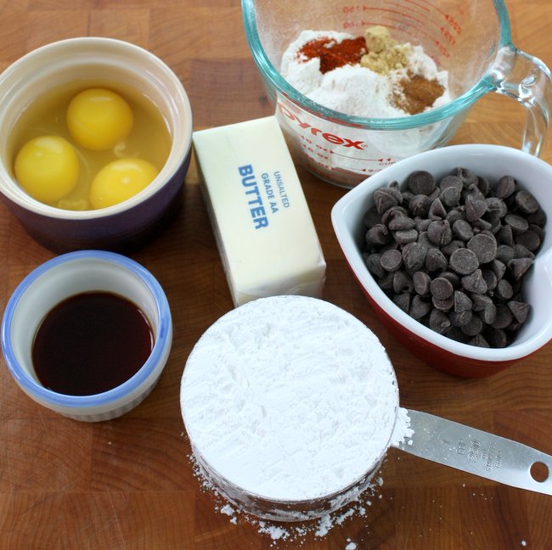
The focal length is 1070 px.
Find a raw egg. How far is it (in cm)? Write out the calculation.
Pixel: (121, 182)
Edge pixels: (89, 198), (152, 165)
Size in the image = sqrt((152 - 89)**2 + (198 - 165)**2) = 71 px
True size ~ 3.2 cm
Depth = focal length * true size / size in the image = 1070 * 3.2 / 71 = 48.2 cm
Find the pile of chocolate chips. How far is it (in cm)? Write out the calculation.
Pixel: (455, 253)
Edge pixels: (380, 188), (526, 314)
Size in the image = sqrt((526 - 380)**2 + (314 - 188)**2) = 193 px
True size ~ 8.2 cm
Depth = focal length * true size / size in the image = 1070 * 8.2 / 193 = 45.5 cm
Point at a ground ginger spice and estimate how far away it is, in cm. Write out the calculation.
Pixel: (384, 51)
Edge pixels: (364, 33), (405, 68)
Size in the image = sqrt((405 - 364)**2 + (68 - 33)**2) = 54 px
True size ~ 2.5 cm
Depth = focal length * true size / size in the image = 1070 * 2.5 / 54 = 49.5 cm
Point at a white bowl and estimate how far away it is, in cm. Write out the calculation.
Pixel: (533, 278)
Edge pixels: (426, 151), (487, 375)
Size in the image = sqrt((487 - 426)**2 + (375 - 151)**2) = 232 px
True size ~ 10.0 cm
Depth = focal length * true size / size in the image = 1070 * 10.0 / 232 = 46.1 cm
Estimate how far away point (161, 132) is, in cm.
49.6
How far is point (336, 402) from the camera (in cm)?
43.9
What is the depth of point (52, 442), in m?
0.468
